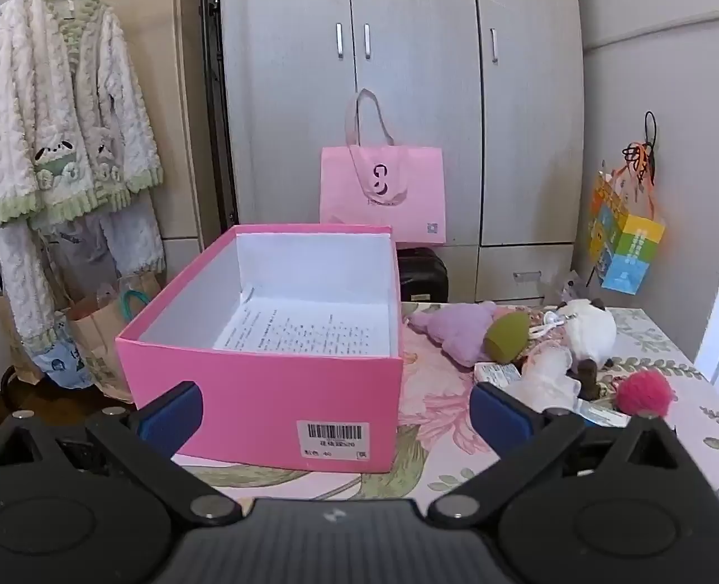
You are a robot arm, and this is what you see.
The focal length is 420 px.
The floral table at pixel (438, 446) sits 32.4cm from the camera.
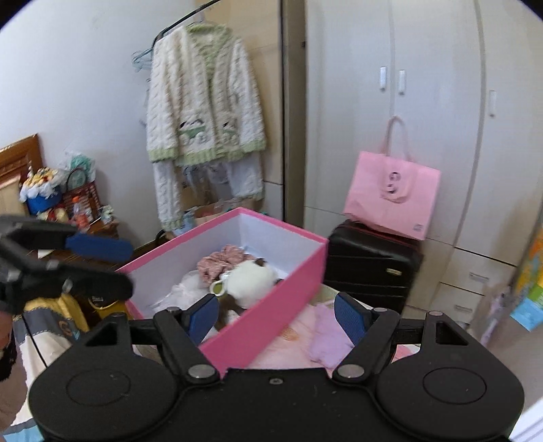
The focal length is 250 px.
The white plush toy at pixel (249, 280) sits 37.1cm from the camera.
